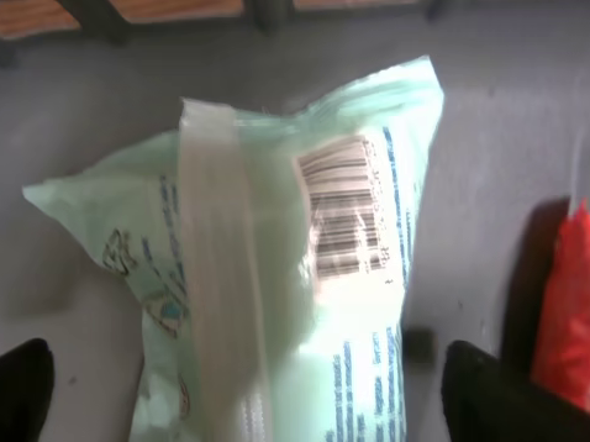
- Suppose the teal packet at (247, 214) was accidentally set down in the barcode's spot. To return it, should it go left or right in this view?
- left
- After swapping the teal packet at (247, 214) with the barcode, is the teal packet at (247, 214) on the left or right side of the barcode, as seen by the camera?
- right
